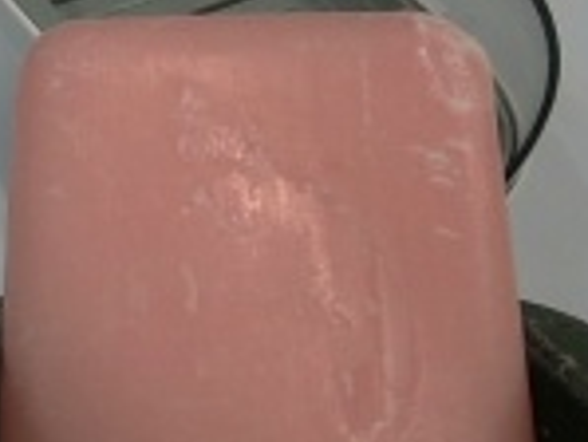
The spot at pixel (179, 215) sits 80 millimetres from the camera.
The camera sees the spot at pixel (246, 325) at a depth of 77 millimetres.
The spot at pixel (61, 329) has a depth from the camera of 75 millimetres.
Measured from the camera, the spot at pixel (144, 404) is 73 millimetres away.
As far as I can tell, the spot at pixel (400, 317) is 79 millimetres from the camera.
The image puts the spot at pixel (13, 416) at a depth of 74 millimetres.
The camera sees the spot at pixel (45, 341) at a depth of 75 millimetres.
